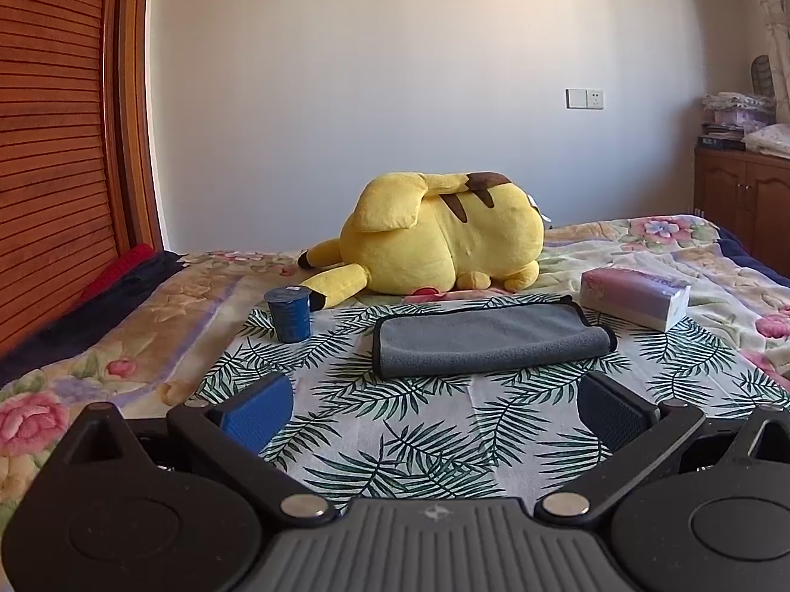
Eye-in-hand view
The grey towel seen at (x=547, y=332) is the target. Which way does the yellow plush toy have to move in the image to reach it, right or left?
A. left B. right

B. right

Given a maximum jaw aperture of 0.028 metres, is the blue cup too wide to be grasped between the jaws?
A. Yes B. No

A. Yes

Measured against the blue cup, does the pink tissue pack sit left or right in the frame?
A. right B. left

A. right

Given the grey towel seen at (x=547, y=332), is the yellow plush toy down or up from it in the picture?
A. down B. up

B. up

